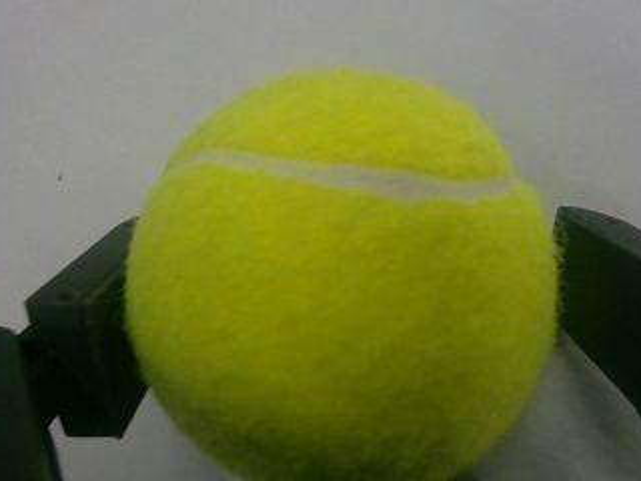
depth at the surface at (127, 385): 2.9 inches
the surface at (183, 51) to the surface at (39, 395) depth separation: 3.0 inches
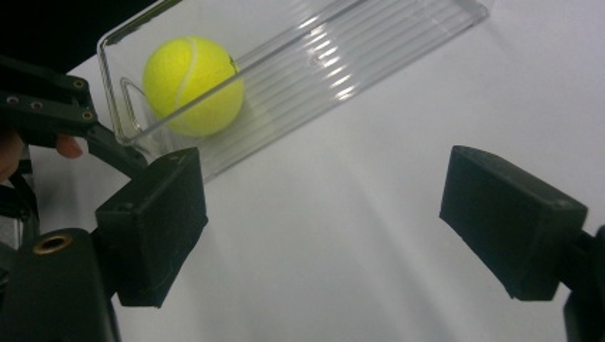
depth at the surface at (131, 201): 2.7 inches
the surface at (430, 193) to the surface at (159, 288) depth separation: 4.6 inches
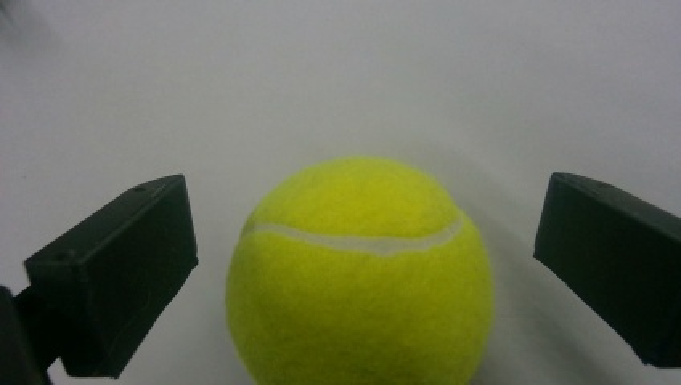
depth at the surface at (106, 71): 7.8 inches
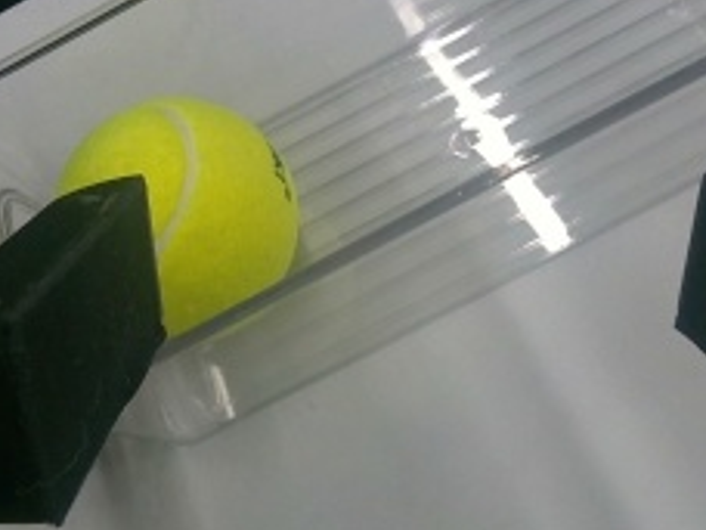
depth at the surface at (651, 181): 8.0 inches
